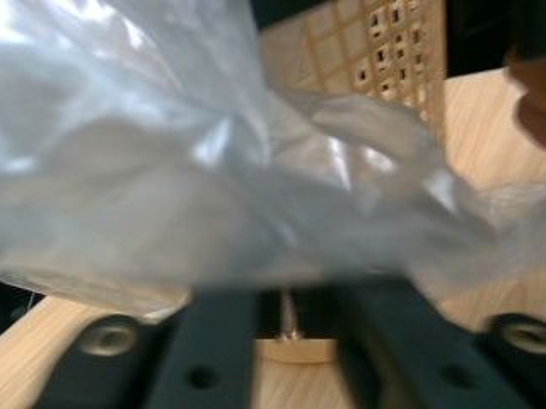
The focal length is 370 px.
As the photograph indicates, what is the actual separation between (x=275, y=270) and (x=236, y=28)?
0.051 metres

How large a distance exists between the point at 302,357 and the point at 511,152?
25.8 cm

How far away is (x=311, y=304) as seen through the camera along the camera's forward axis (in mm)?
85

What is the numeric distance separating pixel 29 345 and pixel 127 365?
1.401 ft

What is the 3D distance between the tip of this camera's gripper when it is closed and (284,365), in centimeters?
16.7

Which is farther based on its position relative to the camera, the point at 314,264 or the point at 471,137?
the point at 471,137

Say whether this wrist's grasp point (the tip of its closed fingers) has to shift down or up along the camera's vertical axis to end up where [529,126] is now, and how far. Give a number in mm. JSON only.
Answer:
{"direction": "up", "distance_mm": 40}

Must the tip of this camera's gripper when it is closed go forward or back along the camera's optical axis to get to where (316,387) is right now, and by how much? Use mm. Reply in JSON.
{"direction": "forward", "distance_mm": 112}

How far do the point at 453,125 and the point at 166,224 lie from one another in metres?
0.410

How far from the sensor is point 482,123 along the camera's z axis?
1.296 ft

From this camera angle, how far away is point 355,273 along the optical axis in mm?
80

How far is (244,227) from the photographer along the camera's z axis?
8.0 cm

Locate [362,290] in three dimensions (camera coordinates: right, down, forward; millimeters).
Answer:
(17, 16, 72)

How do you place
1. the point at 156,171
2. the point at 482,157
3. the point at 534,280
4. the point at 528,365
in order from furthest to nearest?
the point at 482,157
the point at 534,280
the point at 156,171
the point at 528,365

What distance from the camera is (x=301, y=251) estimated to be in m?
0.083

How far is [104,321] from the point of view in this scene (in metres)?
0.062

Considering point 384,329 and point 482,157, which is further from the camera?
point 482,157

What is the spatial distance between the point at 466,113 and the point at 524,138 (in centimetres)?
8.9

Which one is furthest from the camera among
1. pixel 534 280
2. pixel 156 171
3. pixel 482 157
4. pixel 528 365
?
pixel 482 157

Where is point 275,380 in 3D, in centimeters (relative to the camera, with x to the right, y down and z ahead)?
(0.1, 11.4, 24.0)

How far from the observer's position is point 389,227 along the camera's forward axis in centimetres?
8.4

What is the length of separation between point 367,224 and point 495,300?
7.53 inches

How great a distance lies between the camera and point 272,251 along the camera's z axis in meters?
0.082

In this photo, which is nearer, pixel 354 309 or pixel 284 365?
pixel 354 309

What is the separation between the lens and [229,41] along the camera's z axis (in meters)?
0.072

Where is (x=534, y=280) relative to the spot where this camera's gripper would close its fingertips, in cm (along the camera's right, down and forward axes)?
(15.4, 3.8, 11.6)

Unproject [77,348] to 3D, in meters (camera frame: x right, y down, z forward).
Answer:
(-0.031, 0.023, 0.056)
